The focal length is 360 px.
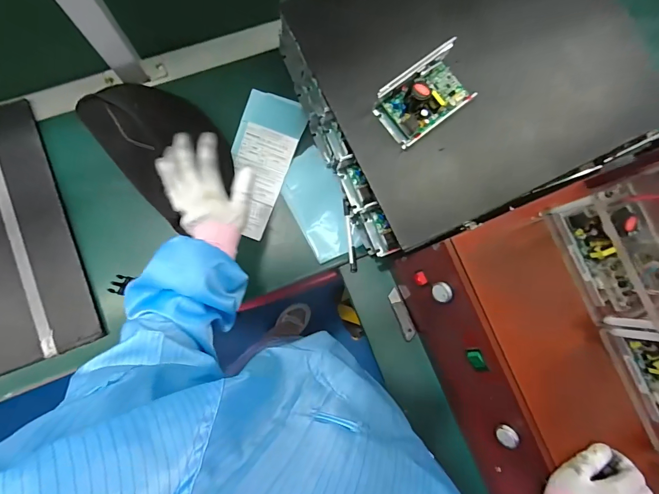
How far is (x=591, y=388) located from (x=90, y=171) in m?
0.769

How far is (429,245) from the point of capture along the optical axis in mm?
477

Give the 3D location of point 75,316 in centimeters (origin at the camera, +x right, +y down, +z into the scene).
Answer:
(-38.5, 10.6, 54.4)

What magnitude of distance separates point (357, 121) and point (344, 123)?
19 mm

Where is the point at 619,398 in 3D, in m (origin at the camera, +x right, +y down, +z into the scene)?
(0.355, 0.186, 0.439)

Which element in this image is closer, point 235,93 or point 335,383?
point 335,383

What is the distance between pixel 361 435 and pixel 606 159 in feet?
1.862

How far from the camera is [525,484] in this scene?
1.465ft

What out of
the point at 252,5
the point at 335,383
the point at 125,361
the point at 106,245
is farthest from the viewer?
the point at 252,5

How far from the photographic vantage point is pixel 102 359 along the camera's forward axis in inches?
12.77

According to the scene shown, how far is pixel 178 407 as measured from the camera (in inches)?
7.90

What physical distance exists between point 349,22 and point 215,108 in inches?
9.82

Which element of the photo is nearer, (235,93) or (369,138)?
(369,138)

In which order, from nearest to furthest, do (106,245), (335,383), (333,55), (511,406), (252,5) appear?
1. (335,383)
2. (511,406)
3. (333,55)
4. (106,245)
5. (252,5)

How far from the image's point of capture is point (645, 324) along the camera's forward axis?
0.359 meters

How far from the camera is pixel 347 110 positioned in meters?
0.486

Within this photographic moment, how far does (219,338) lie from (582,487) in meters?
0.972

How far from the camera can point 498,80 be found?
0.507 meters

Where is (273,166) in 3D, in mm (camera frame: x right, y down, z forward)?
(-92, -134, 594)

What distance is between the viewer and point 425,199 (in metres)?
0.483

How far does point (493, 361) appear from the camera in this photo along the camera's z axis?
0.448 meters

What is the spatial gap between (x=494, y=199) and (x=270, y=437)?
1.357ft

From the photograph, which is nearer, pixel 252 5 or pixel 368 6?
pixel 368 6
